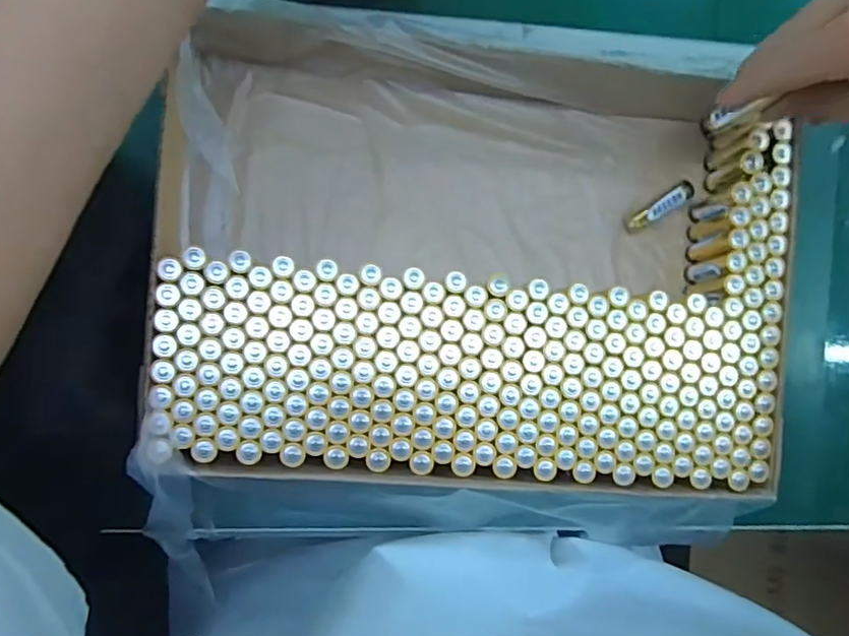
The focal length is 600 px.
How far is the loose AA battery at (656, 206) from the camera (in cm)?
39.8
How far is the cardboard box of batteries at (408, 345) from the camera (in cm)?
36.6
